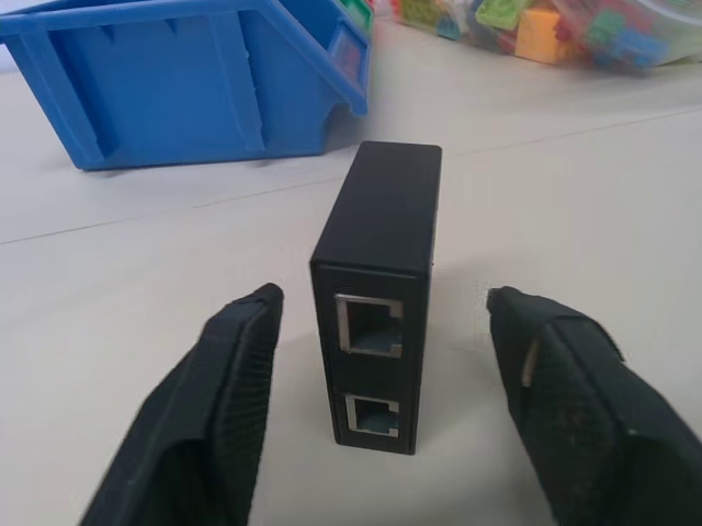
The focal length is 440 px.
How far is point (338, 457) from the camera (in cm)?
10.3
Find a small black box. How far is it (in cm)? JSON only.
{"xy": [377, 285], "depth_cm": 7.8}
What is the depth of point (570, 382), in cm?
6.6
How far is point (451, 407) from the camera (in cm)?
10.8
